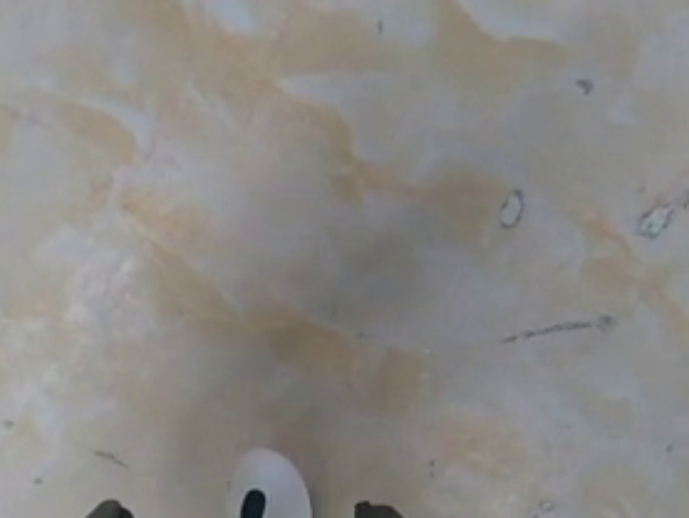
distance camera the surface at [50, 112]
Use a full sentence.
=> Seen from the camera, the surface at [50, 112] lies at a depth of 16.1cm.
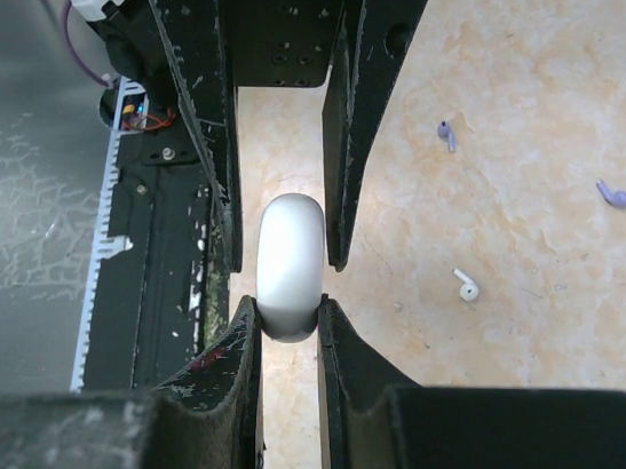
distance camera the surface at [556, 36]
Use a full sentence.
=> Seen from the camera, the surface at [556, 36] lies at a depth of 49.7cm.
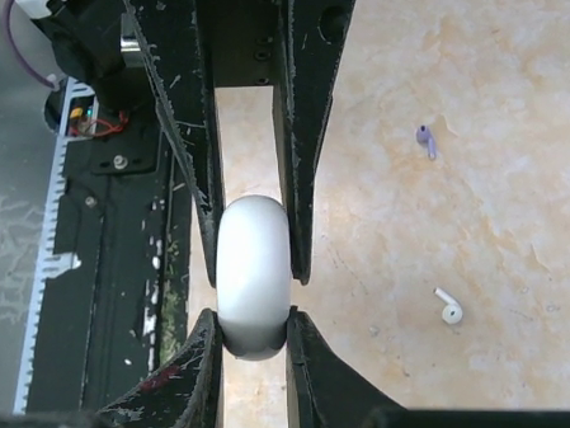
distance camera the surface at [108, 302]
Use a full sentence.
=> Seen from the camera, the surface at [108, 302] lies at a depth of 45.8cm.
